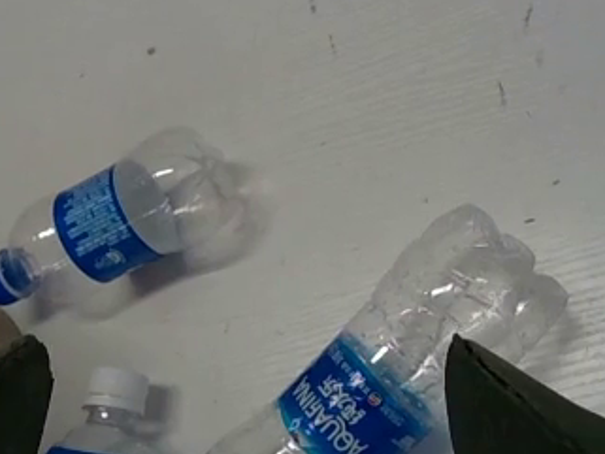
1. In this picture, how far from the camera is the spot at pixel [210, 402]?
387 mm.
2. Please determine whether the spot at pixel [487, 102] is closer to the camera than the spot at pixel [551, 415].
Nope.
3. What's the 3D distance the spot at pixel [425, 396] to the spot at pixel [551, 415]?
200 mm.
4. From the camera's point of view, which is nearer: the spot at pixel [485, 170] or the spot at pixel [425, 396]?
The spot at pixel [425, 396].
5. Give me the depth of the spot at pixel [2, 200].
494 mm.
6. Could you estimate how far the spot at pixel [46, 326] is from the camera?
447 mm.
